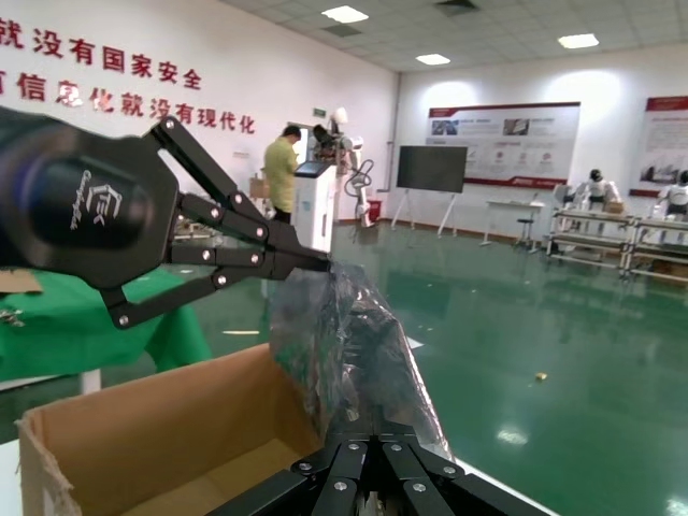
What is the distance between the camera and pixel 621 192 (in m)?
5.673

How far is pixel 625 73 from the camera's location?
18.125ft

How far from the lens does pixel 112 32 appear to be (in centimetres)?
462.5

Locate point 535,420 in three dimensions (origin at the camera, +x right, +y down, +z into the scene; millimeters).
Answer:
(942, 796, 2077)

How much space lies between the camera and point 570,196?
5.770m

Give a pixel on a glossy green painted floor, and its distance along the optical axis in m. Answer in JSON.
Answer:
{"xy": [538, 321], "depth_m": 3.408}

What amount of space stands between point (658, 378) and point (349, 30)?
547.7cm

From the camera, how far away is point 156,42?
4930mm

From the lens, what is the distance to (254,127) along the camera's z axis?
19.565 ft

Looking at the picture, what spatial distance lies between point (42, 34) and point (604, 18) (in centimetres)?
615.0

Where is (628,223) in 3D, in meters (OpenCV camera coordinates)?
(3.448, -0.462, 5.100)

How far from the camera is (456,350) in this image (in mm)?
2797

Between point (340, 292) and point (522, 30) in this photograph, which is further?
point (522, 30)

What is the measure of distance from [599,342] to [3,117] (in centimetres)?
361.2

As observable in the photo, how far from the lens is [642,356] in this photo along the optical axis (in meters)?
2.894

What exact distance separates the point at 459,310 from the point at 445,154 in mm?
3792

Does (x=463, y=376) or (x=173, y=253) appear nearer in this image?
(x=173, y=253)

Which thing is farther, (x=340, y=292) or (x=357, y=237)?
(x=357, y=237)
